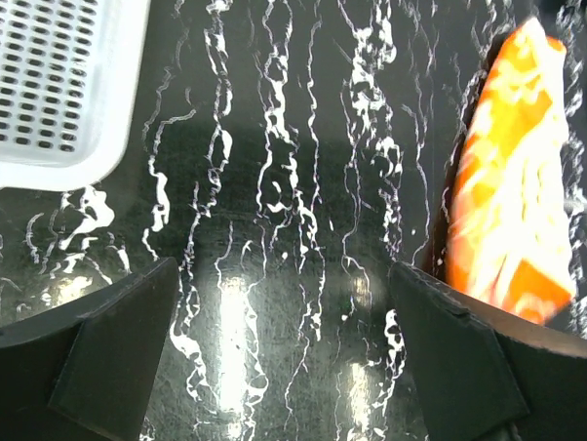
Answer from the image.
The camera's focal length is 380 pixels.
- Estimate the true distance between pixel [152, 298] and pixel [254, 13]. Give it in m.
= 0.358
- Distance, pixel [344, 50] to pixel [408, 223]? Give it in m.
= 0.206
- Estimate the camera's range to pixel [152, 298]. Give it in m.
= 0.119
